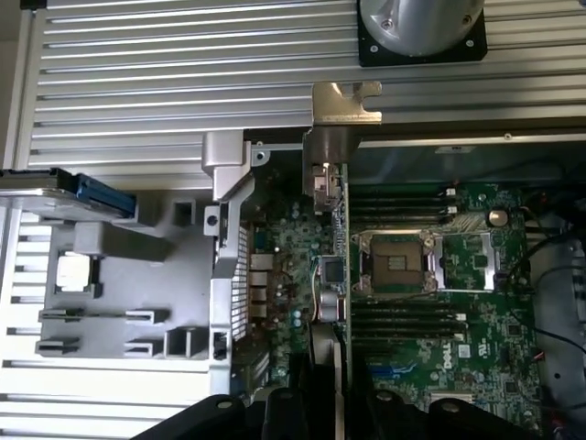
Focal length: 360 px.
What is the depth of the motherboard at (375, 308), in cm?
39.2
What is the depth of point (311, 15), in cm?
49.3
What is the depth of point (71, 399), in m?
0.442
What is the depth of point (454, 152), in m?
0.320
